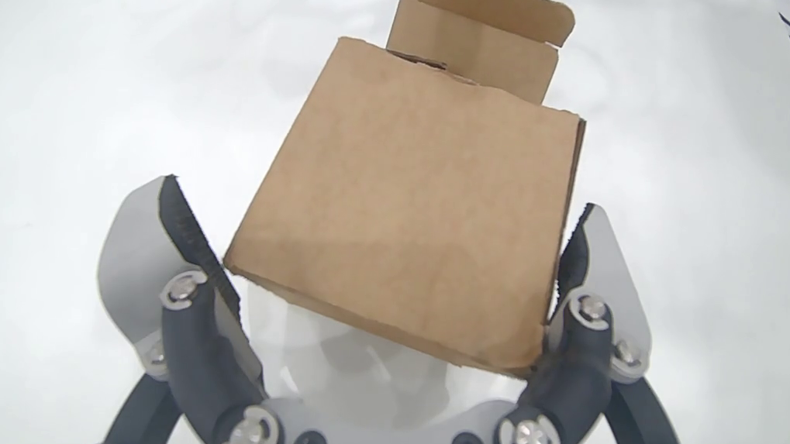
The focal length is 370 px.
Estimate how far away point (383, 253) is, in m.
0.093
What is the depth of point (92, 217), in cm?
16.8
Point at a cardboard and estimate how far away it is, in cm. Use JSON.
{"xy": [406, 212], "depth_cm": 9.5}
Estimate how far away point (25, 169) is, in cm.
17.6
